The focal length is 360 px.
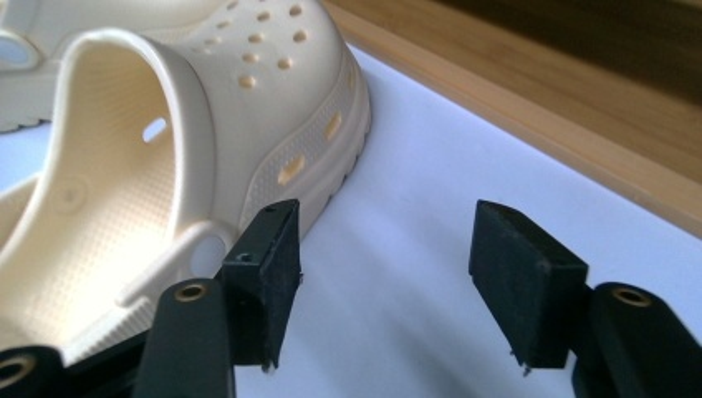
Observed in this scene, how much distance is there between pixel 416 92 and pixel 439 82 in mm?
16

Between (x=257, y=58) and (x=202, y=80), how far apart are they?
4.0 centimetres

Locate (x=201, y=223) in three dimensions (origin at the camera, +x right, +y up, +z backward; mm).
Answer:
(-52, -9, -126)

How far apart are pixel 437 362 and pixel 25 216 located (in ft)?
0.583

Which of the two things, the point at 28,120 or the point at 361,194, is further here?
the point at 28,120

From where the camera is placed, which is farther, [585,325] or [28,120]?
[28,120]

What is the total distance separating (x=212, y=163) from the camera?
13.0 centimetres

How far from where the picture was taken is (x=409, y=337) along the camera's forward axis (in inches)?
6.07

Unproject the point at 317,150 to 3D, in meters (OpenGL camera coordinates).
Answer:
(-0.016, 0.024, -0.176)

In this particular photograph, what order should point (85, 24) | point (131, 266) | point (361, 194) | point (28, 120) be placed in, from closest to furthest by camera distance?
point (131, 266), point (361, 194), point (85, 24), point (28, 120)

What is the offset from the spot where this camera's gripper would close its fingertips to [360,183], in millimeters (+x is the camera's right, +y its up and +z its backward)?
(-3, 15, -90)

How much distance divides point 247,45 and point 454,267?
14.4cm

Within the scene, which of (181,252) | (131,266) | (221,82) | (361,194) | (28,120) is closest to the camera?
(181,252)

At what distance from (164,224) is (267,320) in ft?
0.400

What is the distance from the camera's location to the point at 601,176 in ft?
0.584

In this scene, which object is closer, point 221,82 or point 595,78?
point 221,82

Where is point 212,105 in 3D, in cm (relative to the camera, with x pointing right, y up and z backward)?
(-5.1, 3.5, -13.3)

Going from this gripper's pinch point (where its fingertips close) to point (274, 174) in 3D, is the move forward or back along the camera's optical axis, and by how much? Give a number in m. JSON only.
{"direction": "forward", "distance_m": 0.043}

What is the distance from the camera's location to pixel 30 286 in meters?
0.152

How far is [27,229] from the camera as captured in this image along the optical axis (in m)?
0.145

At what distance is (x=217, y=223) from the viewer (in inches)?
5.18

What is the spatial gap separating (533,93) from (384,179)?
10.6 cm

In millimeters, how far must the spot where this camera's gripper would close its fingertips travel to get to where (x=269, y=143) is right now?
65

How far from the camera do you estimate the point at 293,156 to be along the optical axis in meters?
0.163

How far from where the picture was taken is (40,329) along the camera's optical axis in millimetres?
153

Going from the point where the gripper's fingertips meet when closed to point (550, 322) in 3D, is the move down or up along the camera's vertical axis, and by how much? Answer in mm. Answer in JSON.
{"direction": "down", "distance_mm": 18}

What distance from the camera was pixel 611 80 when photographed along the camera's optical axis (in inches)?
8.35
